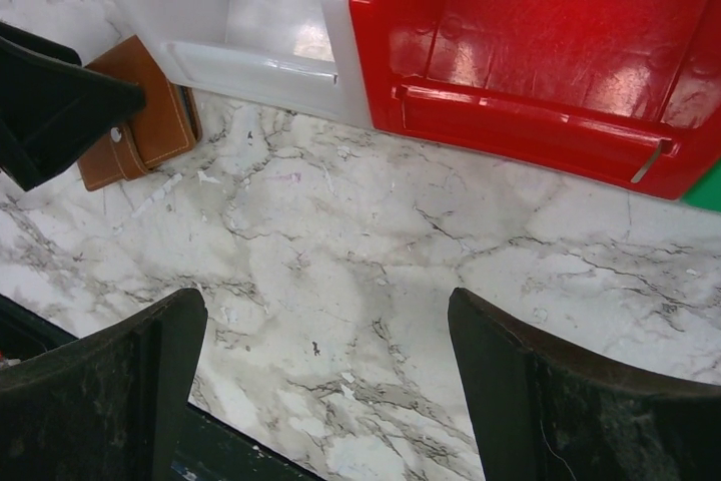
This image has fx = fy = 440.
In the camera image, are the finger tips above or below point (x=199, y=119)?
below
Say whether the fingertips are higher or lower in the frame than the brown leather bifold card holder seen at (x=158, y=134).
lower
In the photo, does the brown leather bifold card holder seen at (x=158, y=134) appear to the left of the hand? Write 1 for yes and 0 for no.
1
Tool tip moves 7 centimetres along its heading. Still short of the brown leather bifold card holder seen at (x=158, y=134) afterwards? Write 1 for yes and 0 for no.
1
